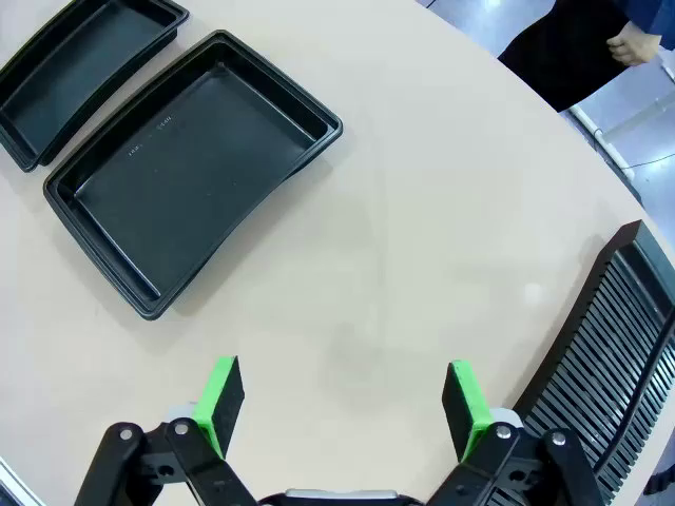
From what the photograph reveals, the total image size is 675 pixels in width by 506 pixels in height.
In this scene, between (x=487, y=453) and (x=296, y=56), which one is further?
(x=296, y=56)

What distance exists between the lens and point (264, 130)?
0.28 meters

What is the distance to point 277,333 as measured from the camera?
259 mm

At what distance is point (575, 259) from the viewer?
1.010 feet

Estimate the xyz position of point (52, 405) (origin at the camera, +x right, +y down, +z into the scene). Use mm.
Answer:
(-224, 111, 222)

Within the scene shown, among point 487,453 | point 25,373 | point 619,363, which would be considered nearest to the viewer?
point 487,453

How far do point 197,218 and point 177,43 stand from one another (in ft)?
0.57

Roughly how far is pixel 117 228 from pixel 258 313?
125 mm

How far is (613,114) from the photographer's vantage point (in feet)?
4.96

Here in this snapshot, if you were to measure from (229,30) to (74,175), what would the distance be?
187 mm

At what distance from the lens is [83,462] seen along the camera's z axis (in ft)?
0.72

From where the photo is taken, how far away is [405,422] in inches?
10.36

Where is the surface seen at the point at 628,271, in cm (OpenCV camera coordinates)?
(28.0, 0.7, 28.8)

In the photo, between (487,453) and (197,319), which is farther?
(197,319)

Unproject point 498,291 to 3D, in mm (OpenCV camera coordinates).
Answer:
(132, 23, 290)

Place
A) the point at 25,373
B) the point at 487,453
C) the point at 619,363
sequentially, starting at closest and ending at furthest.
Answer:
the point at 487,453
the point at 25,373
the point at 619,363

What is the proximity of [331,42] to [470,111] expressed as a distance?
0.14 m

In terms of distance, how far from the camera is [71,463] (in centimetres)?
21.6

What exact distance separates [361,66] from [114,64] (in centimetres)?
22.6

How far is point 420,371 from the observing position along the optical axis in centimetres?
27.0

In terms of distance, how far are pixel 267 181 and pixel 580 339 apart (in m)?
0.29

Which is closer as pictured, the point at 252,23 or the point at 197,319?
the point at 197,319

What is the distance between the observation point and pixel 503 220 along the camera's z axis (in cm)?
30.0
